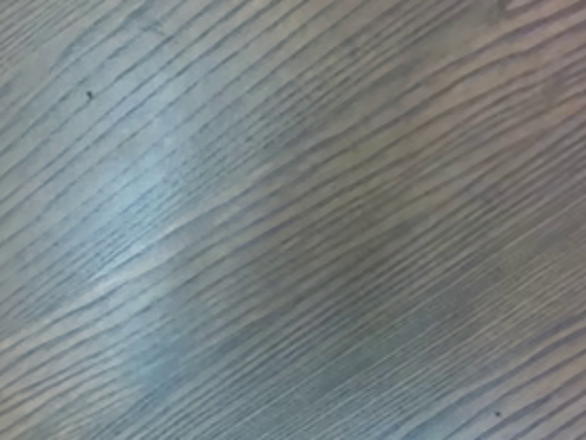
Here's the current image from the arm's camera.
Q1. Work out how far pixel [94, 60] is from the camera's viewpoint. Give it in centimetres.
A1. 37.4

Q2. dist pixel [124, 387] to pixel [510, 394] in centimetres?
A2. 21.5

Q3. What depth does the camera see pixel [510, 394] at in centimetres?
A3. 41.1

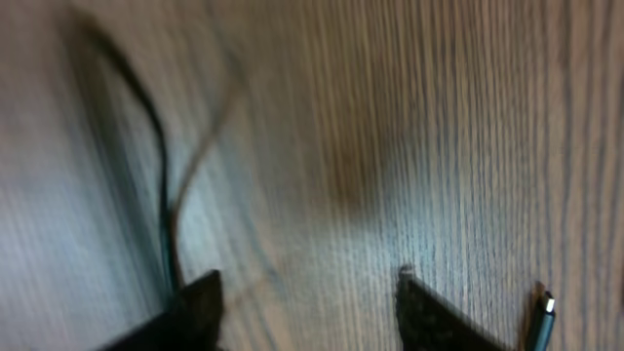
Q4. Work out how far pixel [390, 269] is from the camera's viewpoint. Give it in centimetres.
A4. 15.2

Q5. dist pixel [390, 269] to pixel [444, 138] in centimetres?
A5. 6.6

Q6. What depth does the camera see pixel [141, 270] at in centimetres?
A6. 16.0

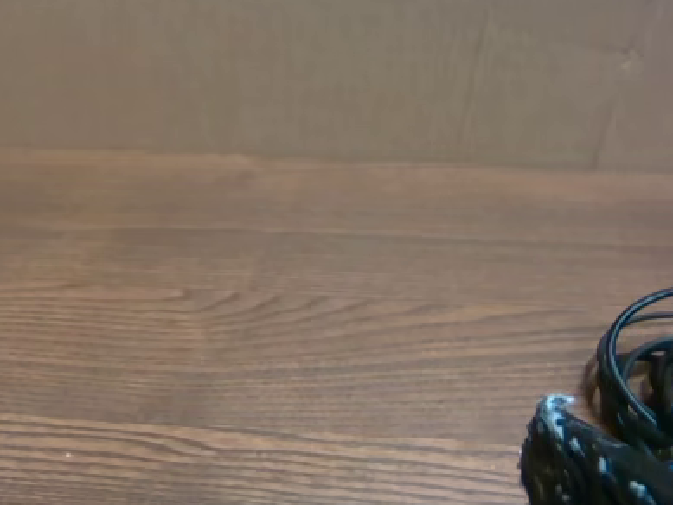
Q7. Work out how far pixel [158, 274] is from the camera's viewpoint. Give it in centimetres.
A7. 40.9

Q8. dist pixel [206, 241] to pixel [592, 320] in centimetres?
A8. 28.8

Q9. What depth does the camera see pixel [355, 73] at in centimetres?
A9. 57.7

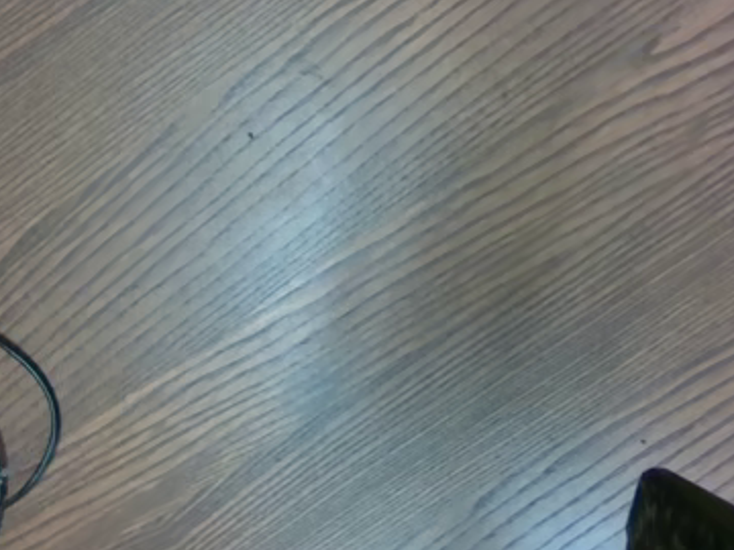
Q10. Work out how far pixel [557, 149] is from the camera's viewpoint. Give it in centimetres.
A10. 38.3

Q11. dist pixel [582, 475] to pixel [696, 206] in centimetres?
A11. 16.7

Q12. What depth does the camera see pixel [162, 294] at in centimetres?
A12. 39.1

